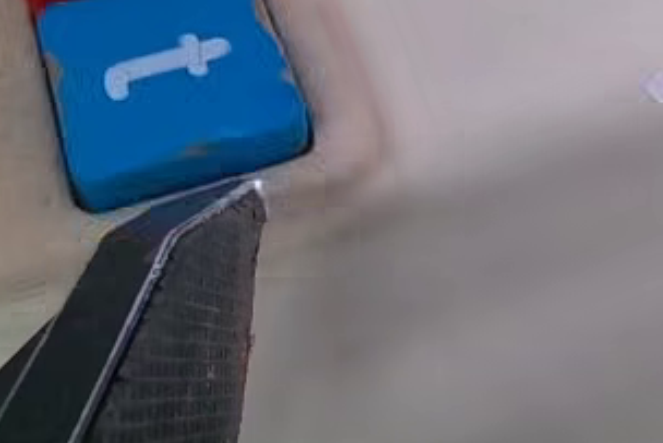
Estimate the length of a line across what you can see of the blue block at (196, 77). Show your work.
Actual size ~ 3.0 cm
Opposite edges: (58, 112), (282, 56)
Size in pixels = sqrt((282 - 58)**2 + (112 - 56)**2) = 231 px
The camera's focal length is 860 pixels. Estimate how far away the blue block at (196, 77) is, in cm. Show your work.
Depth = focal length * actual size / size in pixels = 860 * 3.0 / 231 = 11.2 cm
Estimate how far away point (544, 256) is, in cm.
11.8
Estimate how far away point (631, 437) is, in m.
0.11
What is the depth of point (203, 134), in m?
0.11
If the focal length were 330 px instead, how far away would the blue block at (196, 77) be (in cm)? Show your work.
Depth = focal length * actual size / size in pixels = 330 * 3.0 / 231 = 4.3 cm
